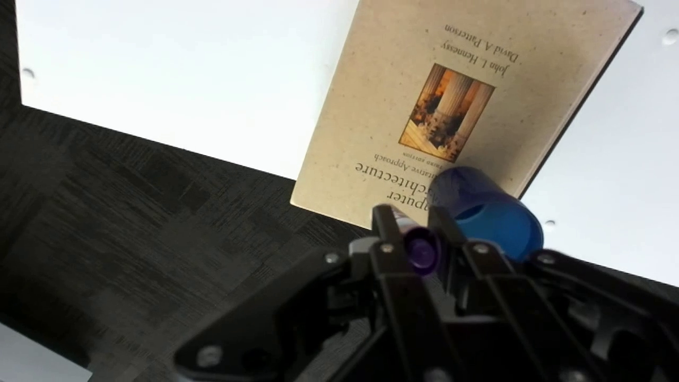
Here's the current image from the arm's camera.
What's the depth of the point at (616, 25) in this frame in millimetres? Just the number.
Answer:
280
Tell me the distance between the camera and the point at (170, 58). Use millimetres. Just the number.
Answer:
388
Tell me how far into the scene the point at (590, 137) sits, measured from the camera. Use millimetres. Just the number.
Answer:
419
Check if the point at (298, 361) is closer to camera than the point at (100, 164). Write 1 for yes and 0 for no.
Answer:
1
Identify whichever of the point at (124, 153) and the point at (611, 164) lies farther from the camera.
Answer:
point at (124, 153)
